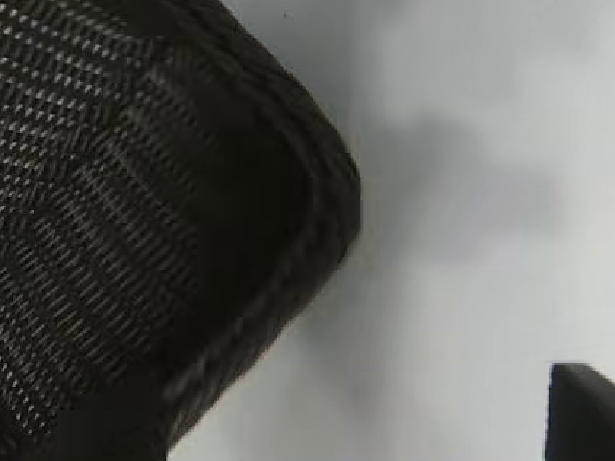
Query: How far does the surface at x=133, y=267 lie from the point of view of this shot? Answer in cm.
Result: 36.4 cm
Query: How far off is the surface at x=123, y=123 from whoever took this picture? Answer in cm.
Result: 36.6 cm
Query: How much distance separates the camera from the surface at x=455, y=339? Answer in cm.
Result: 30.8 cm
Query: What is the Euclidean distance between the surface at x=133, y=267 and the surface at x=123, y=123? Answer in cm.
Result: 7.0 cm
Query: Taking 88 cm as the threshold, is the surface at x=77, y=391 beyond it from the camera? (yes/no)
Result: No
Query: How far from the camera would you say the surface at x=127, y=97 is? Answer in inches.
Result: 14.3 in
